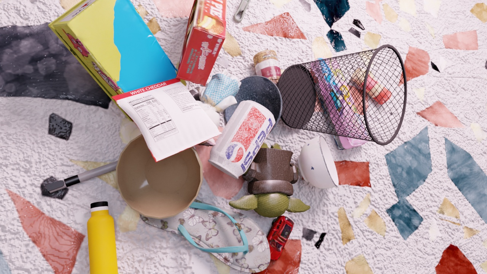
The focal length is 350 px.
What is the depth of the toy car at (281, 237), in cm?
70.4
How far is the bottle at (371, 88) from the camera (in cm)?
90.1
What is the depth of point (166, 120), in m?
0.57
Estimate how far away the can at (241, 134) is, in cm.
66.0
